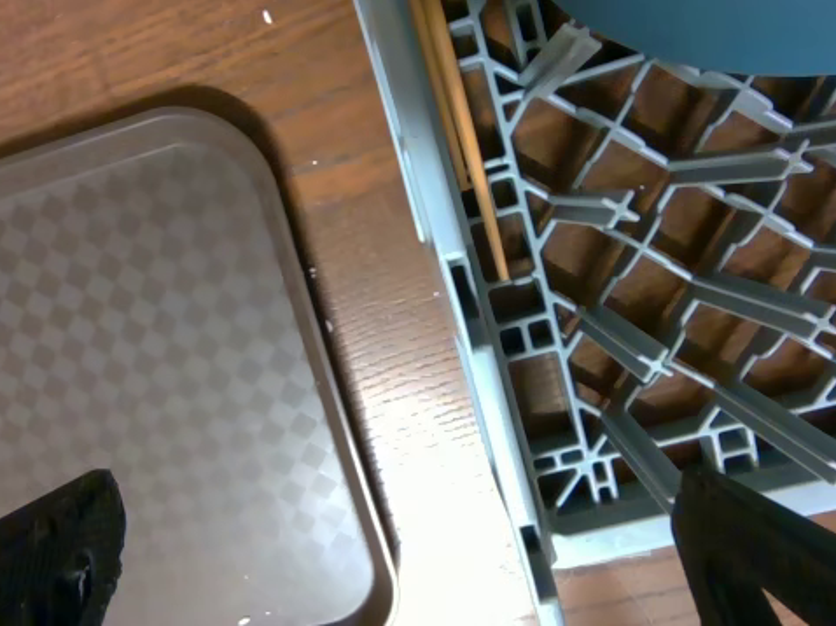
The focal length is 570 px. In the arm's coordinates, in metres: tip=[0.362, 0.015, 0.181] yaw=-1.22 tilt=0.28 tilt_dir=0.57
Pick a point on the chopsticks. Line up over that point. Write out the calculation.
Chopsticks: pixel (464, 146)
Where the gripper would land: (411, 320)
Gap right in the image ≈ 0.022 m
Gap up in the image ≈ 0.081 m
Image right, in the arm's axes = (cos(yaw), sin(yaw)) = (cos(-1.22), sin(-1.22)) = (0.344, -0.939)
Image up, in the arm's axes = (-sin(yaw), cos(yaw)) = (0.939, 0.344)
Move = gap right · image right + gap up · image up = 0.022 · (0.344, -0.939) + 0.081 · (0.939, 0.344) = (0.084, 0.007) m
Goal = tip + move = (0.362, 0.015) + (0.084, 0.007) = (0.446, 0.022) m
Length of the move = √(0.084² + 0.007²) = 0.084 m
Lined up to begin with (within 0.02 m)? 0.084 ≥ 0.02, so no
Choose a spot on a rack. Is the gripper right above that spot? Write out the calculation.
Rack: pixel (740, 312)
Where the gripper would land: (411, 320)
Gap right in the image ≈ 0.138 m
Gap up in the image ≈ 0.013 m
Image right, in the arm's axes = (cos(yaw), sin(yaw)) = (cos(-1.22), sin(-1.22)) = (0.344, -0.939)
Image up, in the arm's axes = (-sin(yaw), cos(yaw)) = (0.939, 0.344)
Move = gap right · image right + gap up · image up = 0.138 · (0.344, -0.939) + 0.013 · (0.939, 0.344) = (0.060, -0.125) m
Goal = tip + move = (0.362, 0.015) + (0.060, -0.125) = (0.422, -0.110) m
Length of the move = √(0.060² + (-0.125)²) = 0.139 m
Lined up (within 0.02 m)? 0.139 ≥ 0.02, so no
